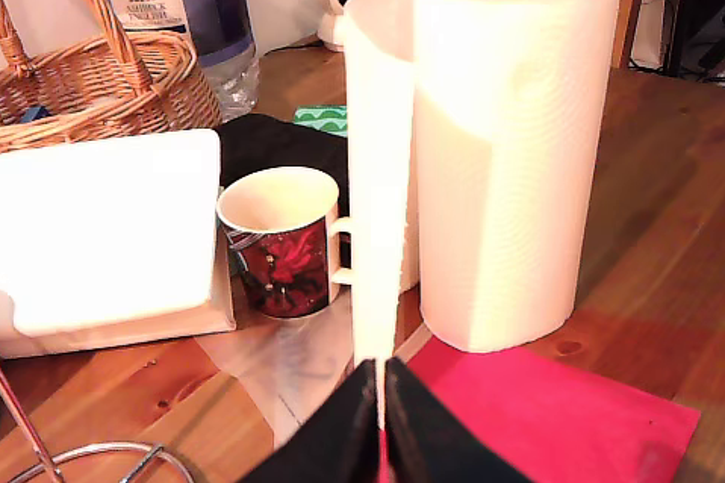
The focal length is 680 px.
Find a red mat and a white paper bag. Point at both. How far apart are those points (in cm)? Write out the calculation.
Red mat: at (544, 420), depth ≈ 37.9 cm
White paper bag: at (91, 238), depth ≈ 44.6 cm
Gap in the image plane ≈ 29.3 cm
Depth gap = 44.6 − 37.9 = 6.7 cm
Distance = √(gap in the image plane² + depth gap²) = √(29.3² + 6.7²) = 30.1 cm
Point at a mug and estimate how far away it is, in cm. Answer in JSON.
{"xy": [282, 238], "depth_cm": 42.9}
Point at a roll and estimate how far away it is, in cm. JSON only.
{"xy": [507, 161], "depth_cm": 35.6}
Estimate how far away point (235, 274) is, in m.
0.512
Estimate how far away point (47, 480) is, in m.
0.387
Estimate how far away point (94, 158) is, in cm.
48.7
